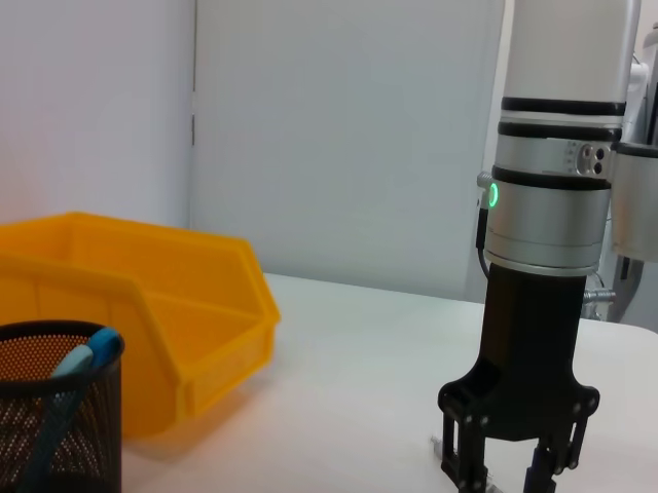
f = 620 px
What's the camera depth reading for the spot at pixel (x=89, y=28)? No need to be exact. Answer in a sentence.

The depth at the spot at pixel (x=89, y=28) is 618 millimetres.

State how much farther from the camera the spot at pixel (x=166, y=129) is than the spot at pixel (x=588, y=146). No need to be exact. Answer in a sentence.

Behind the spot at pixel (x=588, y=146), at a greater camera distance, sits the spot at pixel (x=166, y=129), by 529 millimetres.

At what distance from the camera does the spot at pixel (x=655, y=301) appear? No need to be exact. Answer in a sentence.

The distance between the lens and the spot at pixel (x=655, y=301) is 1882 millimetres.

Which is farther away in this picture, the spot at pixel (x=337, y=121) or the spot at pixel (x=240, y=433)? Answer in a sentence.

Of the spot at pixel (x=337, y=121) and the spot at pixel (x=240, y=433), the more remote from the camera is the spot at pixel (x=337, y=121).

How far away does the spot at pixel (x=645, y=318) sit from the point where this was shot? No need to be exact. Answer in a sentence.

The distance between the lens and the spot at pixel (x=645, y=318) is 1899 millimetres.

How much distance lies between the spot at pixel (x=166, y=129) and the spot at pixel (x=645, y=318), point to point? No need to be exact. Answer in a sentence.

The actual distance between the spot at pixel (x=166, y=129) and the spot at pixel (x=645, y=318) is close to 1641 millimetres.

